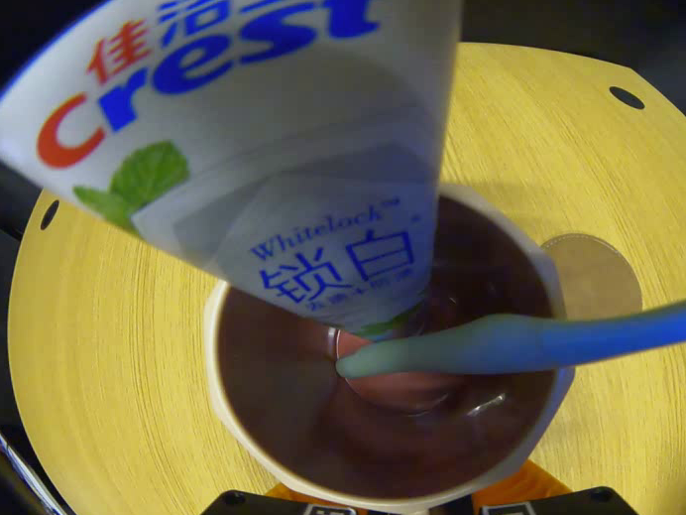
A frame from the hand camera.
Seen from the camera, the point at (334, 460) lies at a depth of 0.084 metres.
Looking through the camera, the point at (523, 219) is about 0.185 metres away.
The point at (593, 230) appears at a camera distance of 0.170 metres.
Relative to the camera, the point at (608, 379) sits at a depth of 0.119 metres.
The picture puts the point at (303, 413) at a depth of 0.103 metres.
